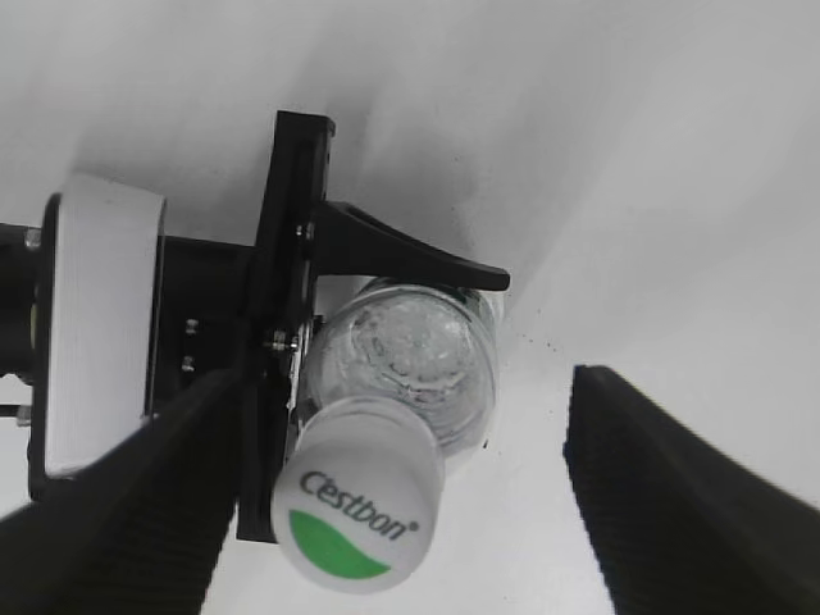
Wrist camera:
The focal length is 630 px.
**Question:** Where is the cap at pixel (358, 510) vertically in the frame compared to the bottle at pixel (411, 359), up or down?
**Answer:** down

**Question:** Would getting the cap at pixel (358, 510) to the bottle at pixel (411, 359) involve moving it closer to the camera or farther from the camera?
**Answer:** farther

